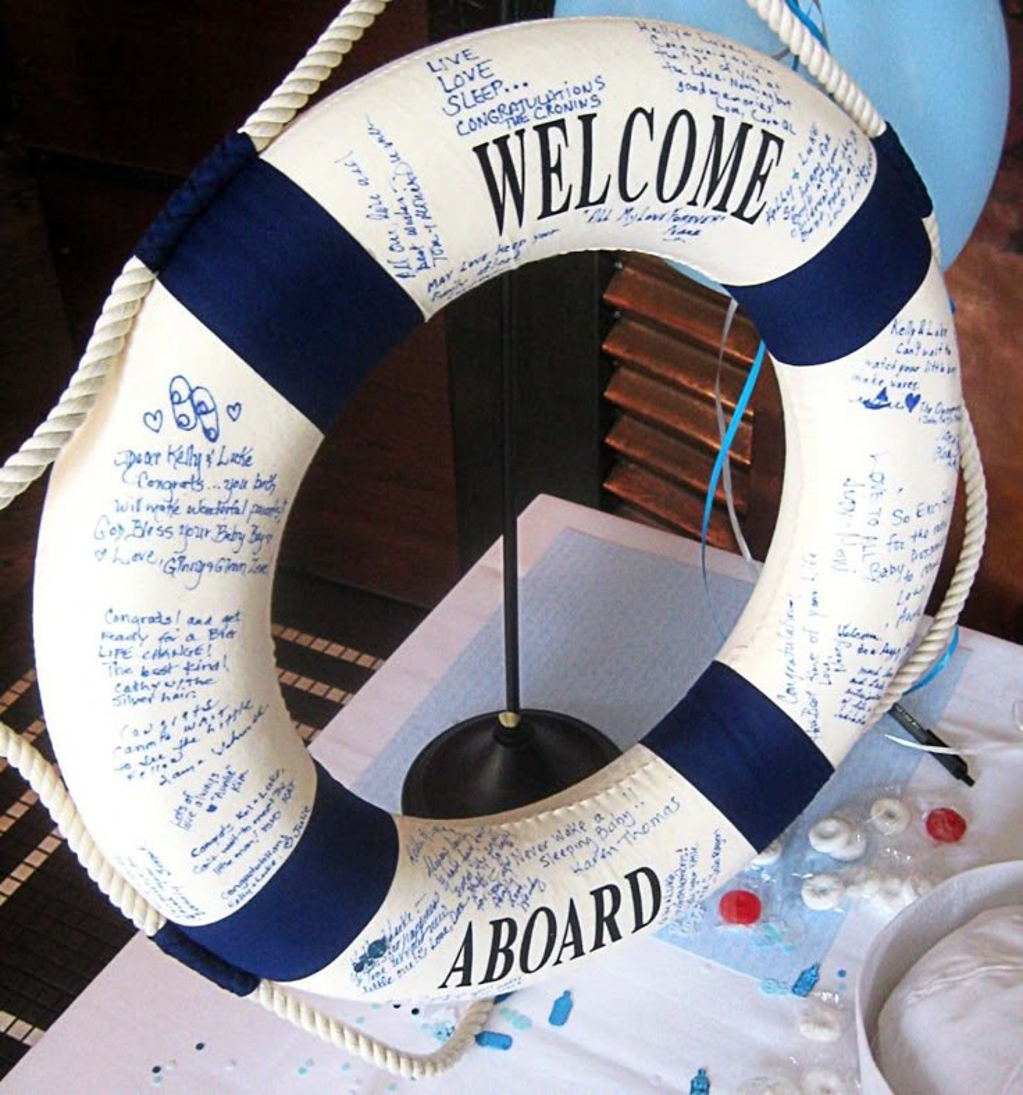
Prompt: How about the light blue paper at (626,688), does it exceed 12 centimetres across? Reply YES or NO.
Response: YES

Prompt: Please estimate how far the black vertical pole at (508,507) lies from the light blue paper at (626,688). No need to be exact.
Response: about 14 centimetres

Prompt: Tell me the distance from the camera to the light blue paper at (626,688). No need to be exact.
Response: about 106 centimetres

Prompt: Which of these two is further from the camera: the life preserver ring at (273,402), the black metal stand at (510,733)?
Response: the black metal stand

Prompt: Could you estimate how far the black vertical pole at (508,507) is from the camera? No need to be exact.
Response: about 97 centimetres

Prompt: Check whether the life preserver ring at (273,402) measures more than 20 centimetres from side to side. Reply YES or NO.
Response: YES

